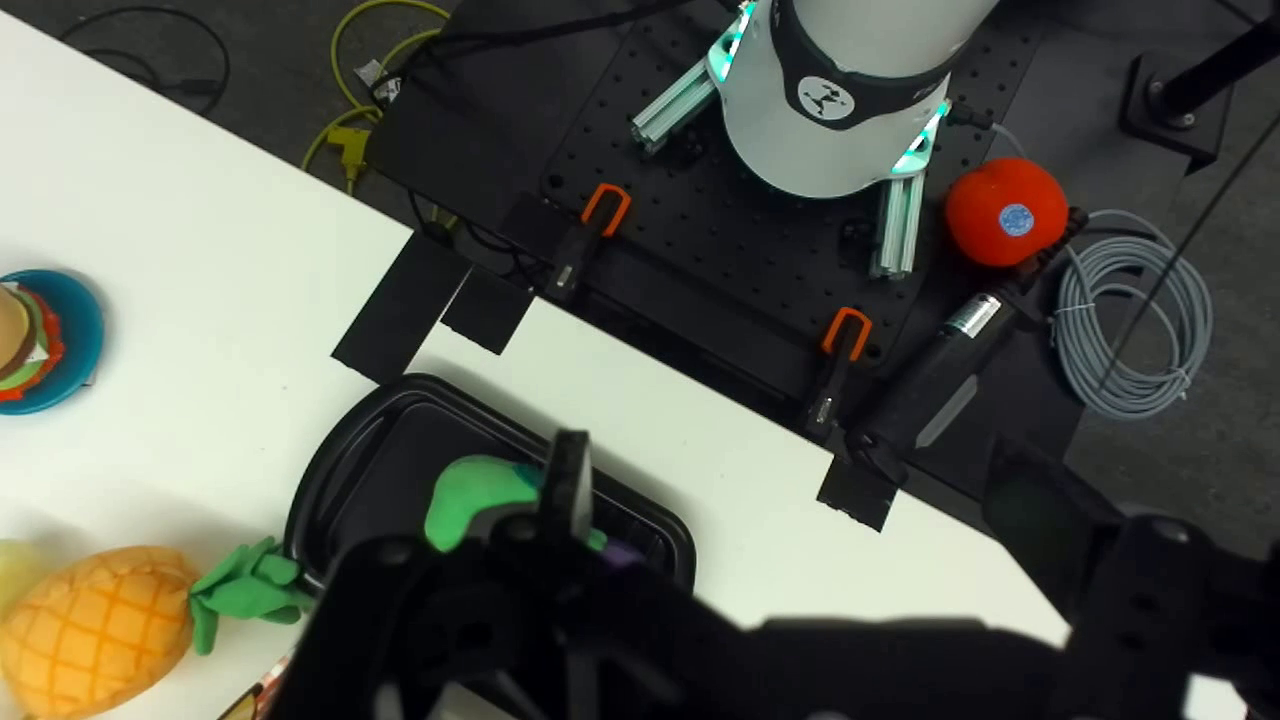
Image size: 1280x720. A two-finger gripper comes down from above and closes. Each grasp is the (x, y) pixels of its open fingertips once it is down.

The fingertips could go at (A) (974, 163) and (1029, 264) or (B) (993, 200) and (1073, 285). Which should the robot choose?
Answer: A

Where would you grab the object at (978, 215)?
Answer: [[964, 168], [1031, 262]]

